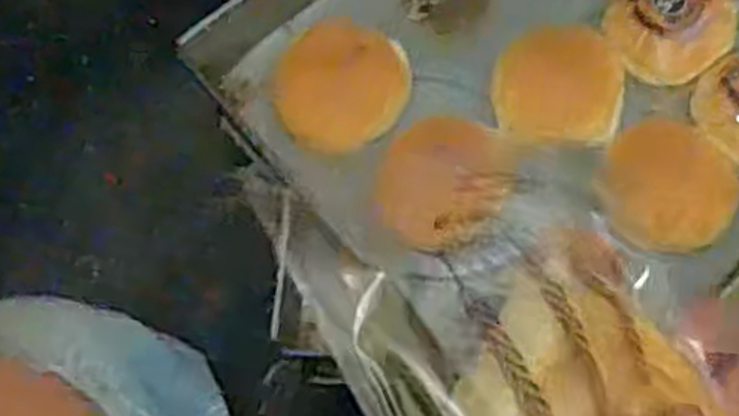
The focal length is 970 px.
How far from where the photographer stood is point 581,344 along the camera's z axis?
0.788ft

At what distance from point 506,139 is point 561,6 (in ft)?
0.463

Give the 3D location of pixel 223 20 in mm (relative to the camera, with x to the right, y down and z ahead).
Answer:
(-116, -154, 809)

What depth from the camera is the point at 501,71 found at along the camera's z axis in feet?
2.602

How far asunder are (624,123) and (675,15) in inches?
3.88

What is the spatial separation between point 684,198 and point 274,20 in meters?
0.367

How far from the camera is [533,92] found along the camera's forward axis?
0.777 metres

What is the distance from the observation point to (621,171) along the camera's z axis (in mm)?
737

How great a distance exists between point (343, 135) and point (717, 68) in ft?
1.004

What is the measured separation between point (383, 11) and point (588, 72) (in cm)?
18.9

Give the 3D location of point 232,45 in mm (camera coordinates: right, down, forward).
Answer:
(-108, -133, 812)

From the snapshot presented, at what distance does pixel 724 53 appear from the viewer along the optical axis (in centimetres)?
75.4

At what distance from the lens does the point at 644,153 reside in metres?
0.739

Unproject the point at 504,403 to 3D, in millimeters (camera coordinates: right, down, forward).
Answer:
(31, 43, 220)

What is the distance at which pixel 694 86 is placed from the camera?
2.475ft

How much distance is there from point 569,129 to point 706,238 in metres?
0.137

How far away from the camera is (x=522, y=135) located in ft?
2.488

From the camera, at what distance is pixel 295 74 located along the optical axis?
0.754 metres
